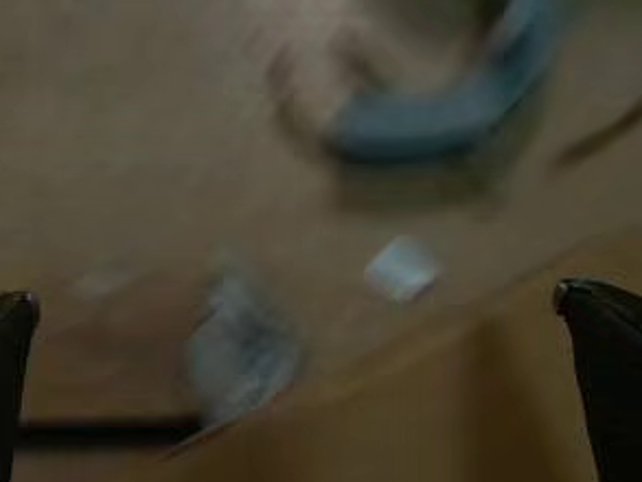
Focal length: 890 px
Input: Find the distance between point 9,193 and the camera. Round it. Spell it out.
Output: sixteen centimetres
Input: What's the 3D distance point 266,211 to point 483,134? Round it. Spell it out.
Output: four centimetres
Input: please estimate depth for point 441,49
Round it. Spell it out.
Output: seventeen centimetres
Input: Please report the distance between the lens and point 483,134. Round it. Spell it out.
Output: sixteen centimetres
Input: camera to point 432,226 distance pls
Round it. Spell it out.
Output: fifteen centimetres
